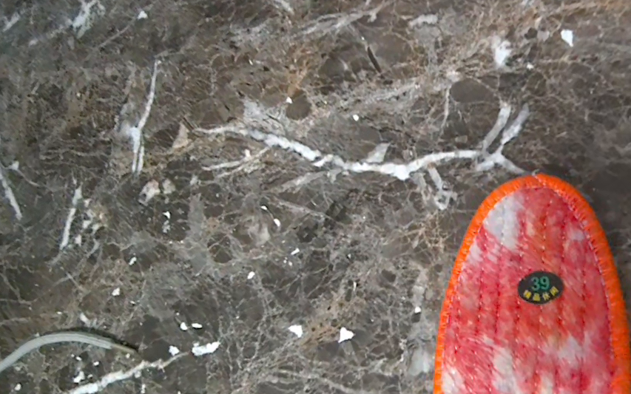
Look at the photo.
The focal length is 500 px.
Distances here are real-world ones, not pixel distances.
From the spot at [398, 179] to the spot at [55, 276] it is 24.7 cm.
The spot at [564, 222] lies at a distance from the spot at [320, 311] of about 12.4 cm.
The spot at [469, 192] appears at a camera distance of 21.8 cm.
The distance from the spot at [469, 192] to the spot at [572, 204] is 4.8 cm.
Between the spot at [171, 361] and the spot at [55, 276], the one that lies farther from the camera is the spot at [55, 276].
